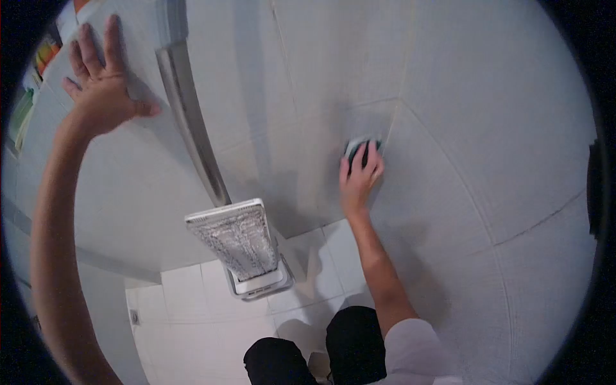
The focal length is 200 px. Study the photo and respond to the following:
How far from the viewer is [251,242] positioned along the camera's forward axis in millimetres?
283

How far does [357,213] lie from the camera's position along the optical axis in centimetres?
40.0

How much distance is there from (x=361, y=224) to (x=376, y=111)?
0.756 feet

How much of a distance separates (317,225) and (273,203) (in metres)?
0.35

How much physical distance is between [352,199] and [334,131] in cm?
14.5

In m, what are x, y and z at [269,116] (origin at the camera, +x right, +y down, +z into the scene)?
(-0.047, -0.104, 0.264)

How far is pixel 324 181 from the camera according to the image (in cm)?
49.6

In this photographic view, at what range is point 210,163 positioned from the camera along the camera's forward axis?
169mm

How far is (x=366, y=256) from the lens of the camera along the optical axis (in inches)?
14.85

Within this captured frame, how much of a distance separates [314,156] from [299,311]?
606 mm

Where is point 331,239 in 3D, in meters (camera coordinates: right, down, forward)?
(0.116, 0.205, 0.780)

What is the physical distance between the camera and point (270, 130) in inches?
11.29

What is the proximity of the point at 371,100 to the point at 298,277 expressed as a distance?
0.68 m

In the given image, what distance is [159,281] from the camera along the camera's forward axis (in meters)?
0.77

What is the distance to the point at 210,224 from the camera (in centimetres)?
20.4

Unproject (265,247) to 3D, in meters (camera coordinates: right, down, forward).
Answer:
(-0.061, 0.095, 0.311)

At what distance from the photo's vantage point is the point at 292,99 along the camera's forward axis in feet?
0.82

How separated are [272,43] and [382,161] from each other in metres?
0.31
